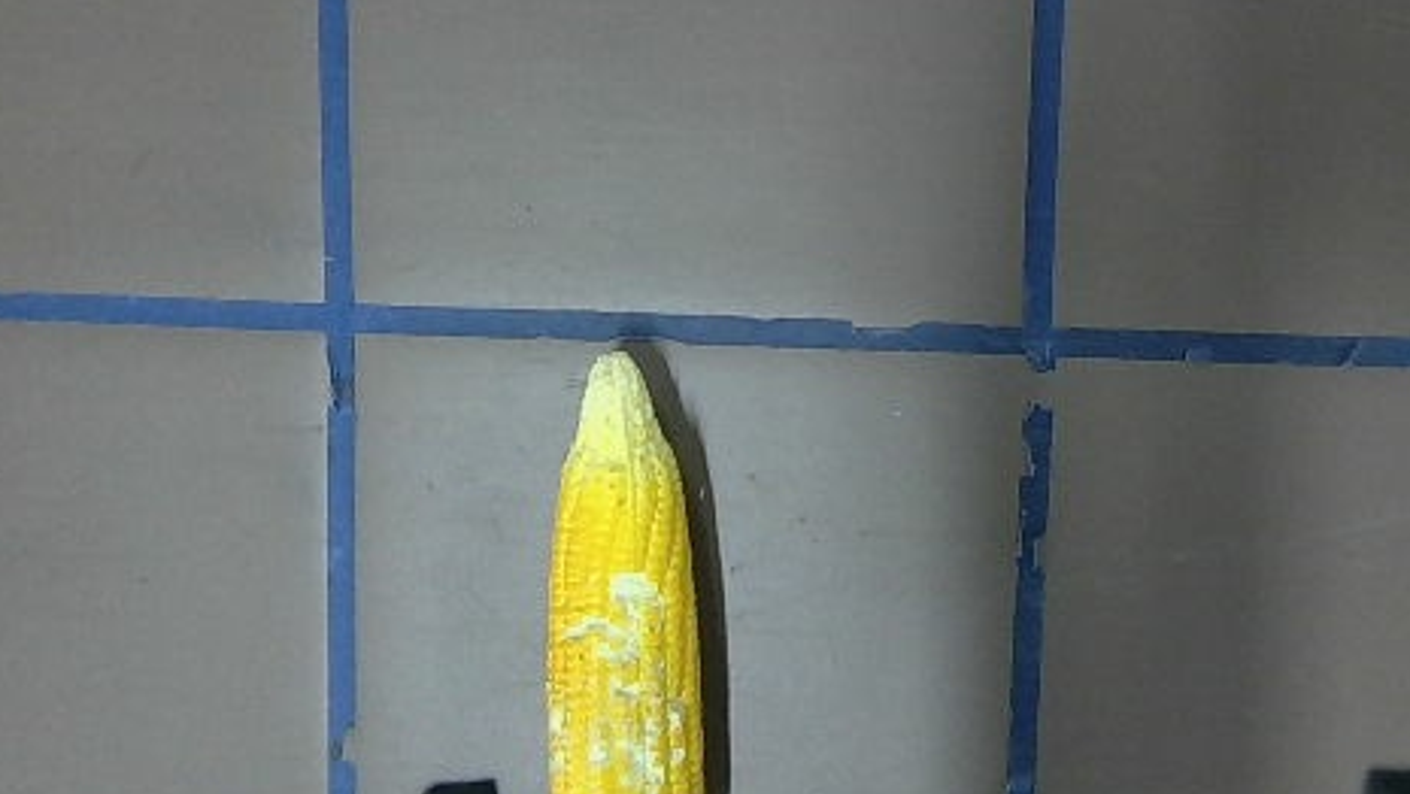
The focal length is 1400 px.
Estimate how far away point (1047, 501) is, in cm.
47.8
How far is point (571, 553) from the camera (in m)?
0.460
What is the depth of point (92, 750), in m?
0.508
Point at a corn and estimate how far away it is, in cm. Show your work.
Position in the image: (626, 677)
Opposite edges: (549, 641), (694, 637)
Size in the image = √((694 − 549)² + (641 − 637)²) = 145 px
Actual size ≈ 4.8 cm
Depth = focal length × actual size / size in the image = 1400 × 4.8 / 145 = 46.3 cm
